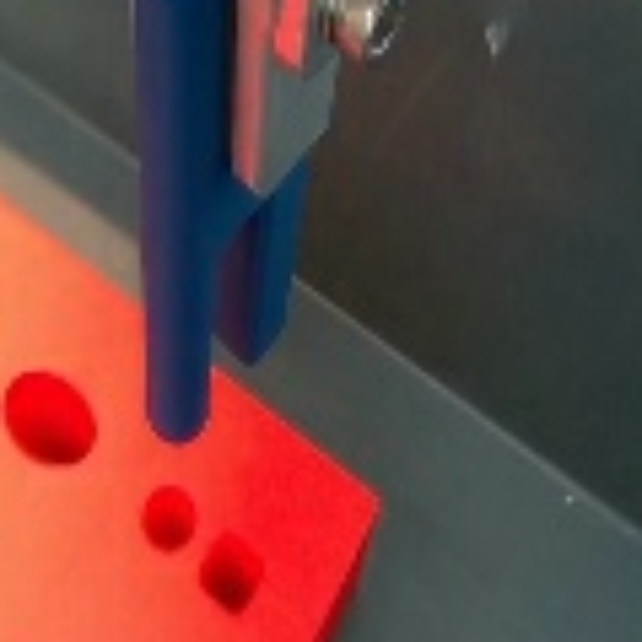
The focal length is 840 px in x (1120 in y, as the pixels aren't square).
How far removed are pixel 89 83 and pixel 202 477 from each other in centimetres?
19.8

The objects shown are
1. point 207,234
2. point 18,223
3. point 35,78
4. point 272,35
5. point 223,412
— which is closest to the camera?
point 272,35

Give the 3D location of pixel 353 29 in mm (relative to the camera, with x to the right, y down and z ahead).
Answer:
(4, -30, 115)

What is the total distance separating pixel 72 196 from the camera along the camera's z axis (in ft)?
1.327

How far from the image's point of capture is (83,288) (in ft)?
1.050

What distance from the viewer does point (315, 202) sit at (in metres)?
0.380

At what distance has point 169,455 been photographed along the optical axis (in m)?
0.293

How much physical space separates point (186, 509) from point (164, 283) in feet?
0.476

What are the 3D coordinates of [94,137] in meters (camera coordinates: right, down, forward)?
(-0.117, -0.072, 0.424)

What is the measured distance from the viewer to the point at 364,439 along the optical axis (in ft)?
1.195

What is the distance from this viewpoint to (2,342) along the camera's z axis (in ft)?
0.996

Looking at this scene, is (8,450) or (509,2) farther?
(509,2)

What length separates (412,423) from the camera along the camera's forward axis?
37.1 centimetres

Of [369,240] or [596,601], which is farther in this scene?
[369,240]

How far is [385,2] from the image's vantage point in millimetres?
113

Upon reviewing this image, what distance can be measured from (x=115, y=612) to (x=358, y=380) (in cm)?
14.8

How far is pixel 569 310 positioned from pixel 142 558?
17.8 cm

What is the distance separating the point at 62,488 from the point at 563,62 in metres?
0.208

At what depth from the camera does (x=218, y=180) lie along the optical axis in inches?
5.68

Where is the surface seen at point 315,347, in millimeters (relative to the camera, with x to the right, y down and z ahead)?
(-3, 9, 382)

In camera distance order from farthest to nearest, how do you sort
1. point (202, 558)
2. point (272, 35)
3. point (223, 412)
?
1. point (223, 412)
2. point (202, 558)
3. point (272, 35)

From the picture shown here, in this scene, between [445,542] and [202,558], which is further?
[445,542]
